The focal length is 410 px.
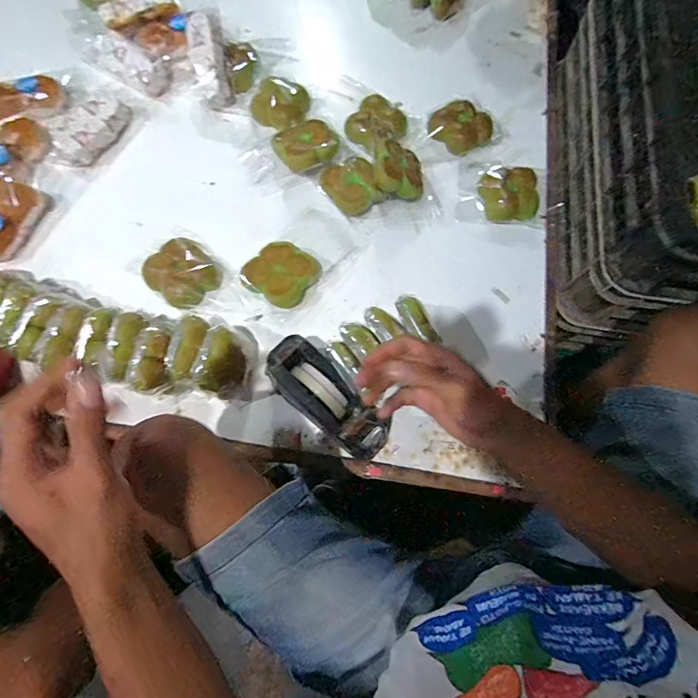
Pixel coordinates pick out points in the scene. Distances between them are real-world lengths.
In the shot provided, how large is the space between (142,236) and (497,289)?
24.58 inches

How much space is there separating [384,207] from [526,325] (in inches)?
12.58

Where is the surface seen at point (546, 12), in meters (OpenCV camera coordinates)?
(0.417, -0.712, 0.859)

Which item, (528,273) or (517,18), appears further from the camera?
(517,18)

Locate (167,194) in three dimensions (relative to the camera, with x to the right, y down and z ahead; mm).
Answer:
(-326, -279, 732)

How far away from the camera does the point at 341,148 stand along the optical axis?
2.382 ft

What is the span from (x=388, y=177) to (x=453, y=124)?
16.5 cm

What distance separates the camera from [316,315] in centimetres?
67.3

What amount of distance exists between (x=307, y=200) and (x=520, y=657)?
0.679 meters

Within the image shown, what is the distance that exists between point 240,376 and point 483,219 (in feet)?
1.608

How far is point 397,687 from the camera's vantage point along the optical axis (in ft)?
1.068

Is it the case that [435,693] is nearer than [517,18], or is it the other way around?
[435,693]

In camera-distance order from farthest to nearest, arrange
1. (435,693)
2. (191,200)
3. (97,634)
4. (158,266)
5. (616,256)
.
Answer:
(191,200) → (158,266) → (616,256) → (435,693) → (97,634)

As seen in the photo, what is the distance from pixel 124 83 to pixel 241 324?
0.534 meters

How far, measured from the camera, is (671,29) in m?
0.494

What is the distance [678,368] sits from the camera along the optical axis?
62.9cm

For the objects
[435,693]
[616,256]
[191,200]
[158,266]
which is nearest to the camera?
[435,693]

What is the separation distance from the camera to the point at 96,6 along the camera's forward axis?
0.764 meters

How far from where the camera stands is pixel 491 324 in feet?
2.241

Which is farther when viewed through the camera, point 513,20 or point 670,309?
point 513,20

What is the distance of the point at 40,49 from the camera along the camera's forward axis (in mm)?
832

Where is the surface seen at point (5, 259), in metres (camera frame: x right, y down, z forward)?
(-0.562, -0.147, 0.665)

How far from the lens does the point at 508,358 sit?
67.1 cm
